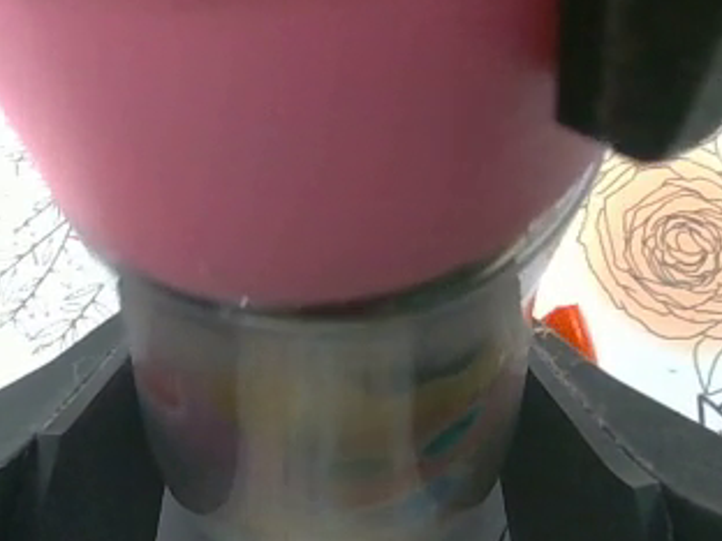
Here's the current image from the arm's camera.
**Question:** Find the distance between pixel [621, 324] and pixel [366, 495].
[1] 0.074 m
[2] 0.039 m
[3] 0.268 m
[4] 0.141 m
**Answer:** [1] 0.074 m

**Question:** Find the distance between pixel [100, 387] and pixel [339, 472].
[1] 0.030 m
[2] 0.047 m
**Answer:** [1] 0.030 m

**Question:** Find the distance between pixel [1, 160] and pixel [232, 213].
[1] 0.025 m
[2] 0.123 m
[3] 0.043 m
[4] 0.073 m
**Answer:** [2] 0.123 m

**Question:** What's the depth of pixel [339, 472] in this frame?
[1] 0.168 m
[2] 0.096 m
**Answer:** [2] 0.096 m

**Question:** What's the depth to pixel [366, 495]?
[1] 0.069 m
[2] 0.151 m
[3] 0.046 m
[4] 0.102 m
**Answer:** [4] 0.102 m

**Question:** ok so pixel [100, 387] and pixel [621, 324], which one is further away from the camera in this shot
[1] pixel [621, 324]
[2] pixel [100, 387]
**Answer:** [1] pixel [621, 324]

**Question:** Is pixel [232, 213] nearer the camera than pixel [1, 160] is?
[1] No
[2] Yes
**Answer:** [2] Yes

